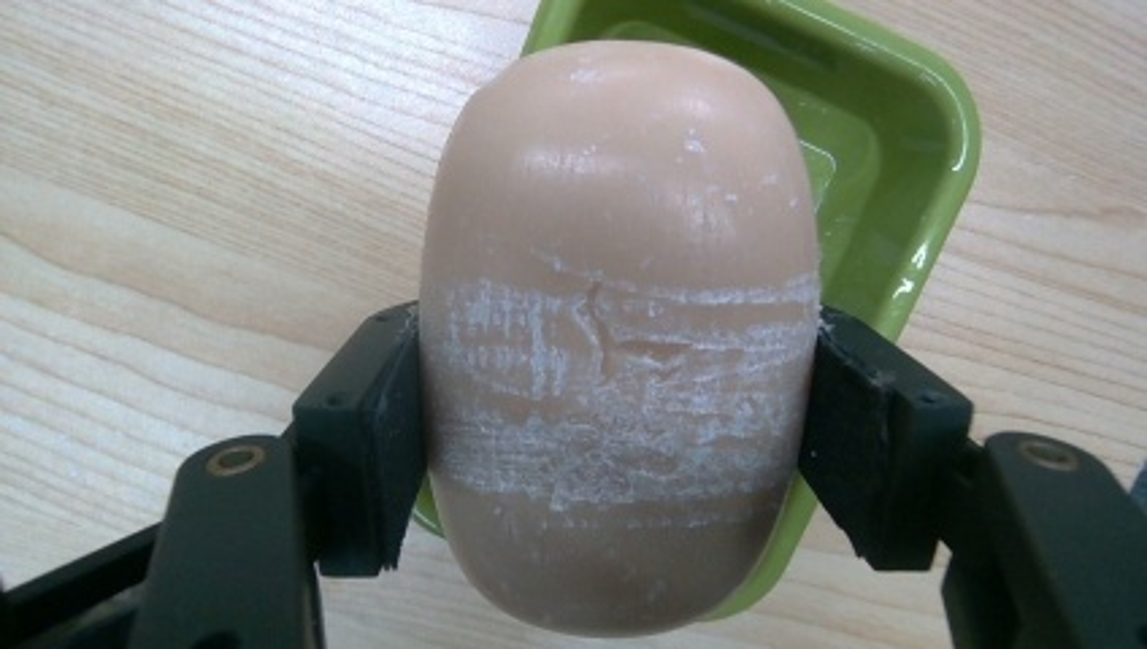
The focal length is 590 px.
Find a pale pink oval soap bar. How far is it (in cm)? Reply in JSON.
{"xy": [620, 271], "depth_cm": 6.9}
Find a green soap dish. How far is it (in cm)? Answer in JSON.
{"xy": [894, 123], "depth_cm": 12.9}
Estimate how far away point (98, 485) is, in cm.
15.7
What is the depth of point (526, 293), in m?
0.07
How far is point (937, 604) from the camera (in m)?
0.16
